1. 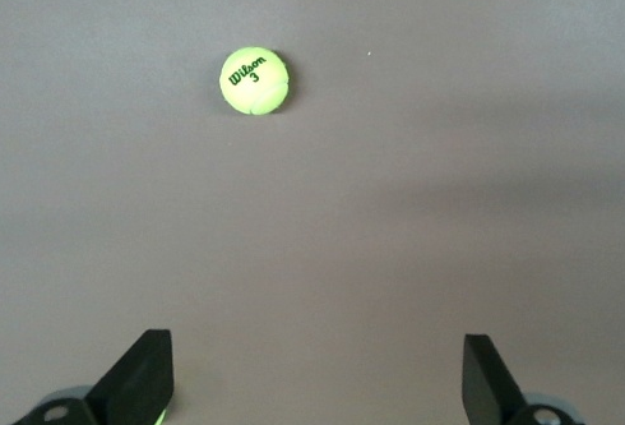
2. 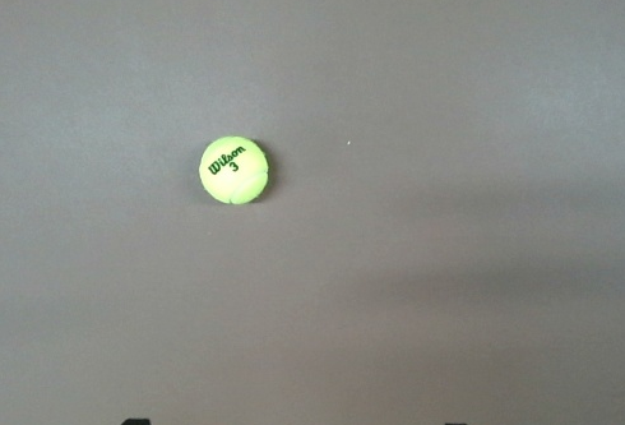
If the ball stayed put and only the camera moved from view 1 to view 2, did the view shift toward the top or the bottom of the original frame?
the top

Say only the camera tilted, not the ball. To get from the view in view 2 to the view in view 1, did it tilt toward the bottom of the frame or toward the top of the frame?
toward the bottom of the frame

